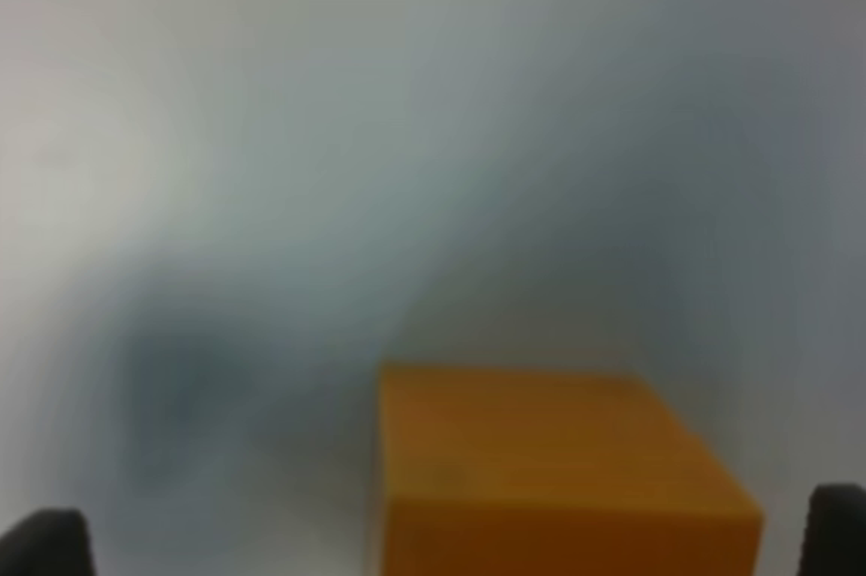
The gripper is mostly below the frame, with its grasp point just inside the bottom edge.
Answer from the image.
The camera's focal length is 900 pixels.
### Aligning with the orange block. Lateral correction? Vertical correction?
Right: 1.1 centimeters, up: 2.0 centimeters.

